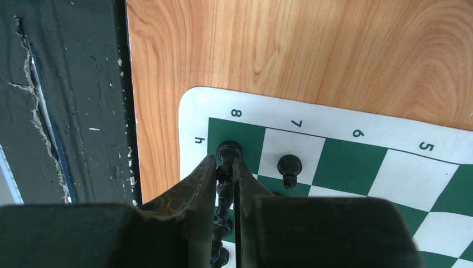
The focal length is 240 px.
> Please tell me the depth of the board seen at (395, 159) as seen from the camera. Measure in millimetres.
145 mm
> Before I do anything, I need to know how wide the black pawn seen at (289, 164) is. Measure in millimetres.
14 mm
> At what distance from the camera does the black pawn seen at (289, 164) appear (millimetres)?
153 mm
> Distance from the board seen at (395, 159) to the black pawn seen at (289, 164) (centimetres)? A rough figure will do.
6 cm
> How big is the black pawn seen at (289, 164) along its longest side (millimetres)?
19 mm
